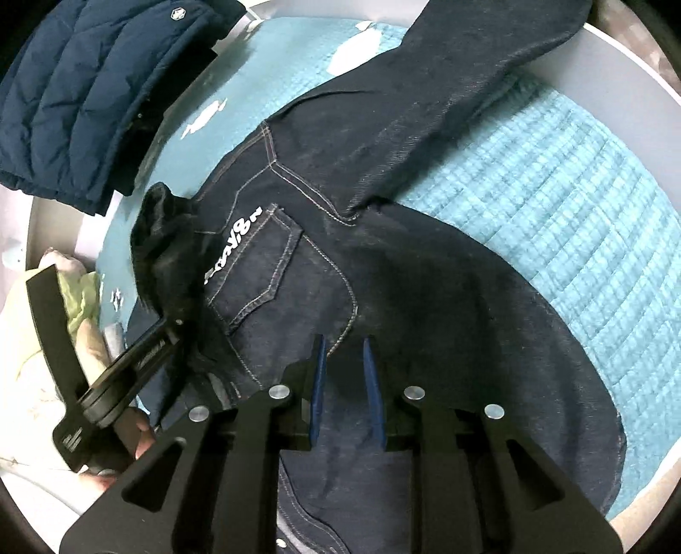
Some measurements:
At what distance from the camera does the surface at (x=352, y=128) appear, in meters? Approx. 0.212m
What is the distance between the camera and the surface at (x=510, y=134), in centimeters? Approx. 16.6cm
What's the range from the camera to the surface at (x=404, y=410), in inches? Approx. 2.8in
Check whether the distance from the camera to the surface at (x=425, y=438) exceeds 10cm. No
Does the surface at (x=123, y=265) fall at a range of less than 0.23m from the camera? No
